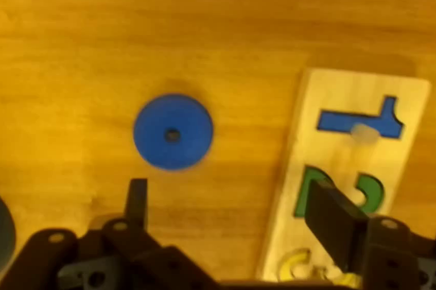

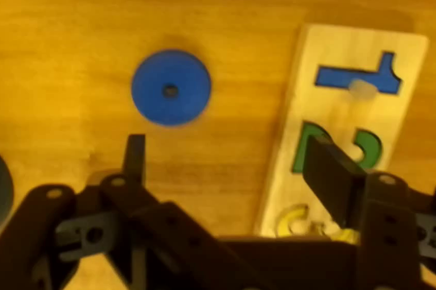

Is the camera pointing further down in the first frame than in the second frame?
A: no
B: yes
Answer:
A
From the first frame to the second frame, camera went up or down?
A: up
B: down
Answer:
B
